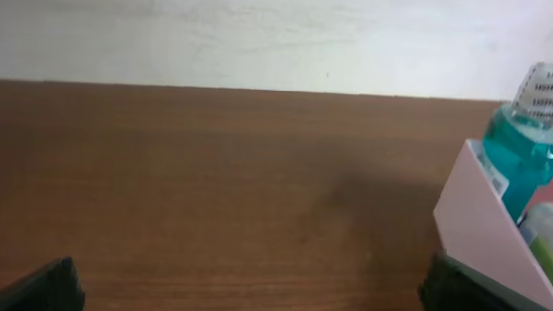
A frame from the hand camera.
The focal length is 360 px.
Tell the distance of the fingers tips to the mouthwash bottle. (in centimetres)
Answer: 25.7 centimeters from the fingertips.
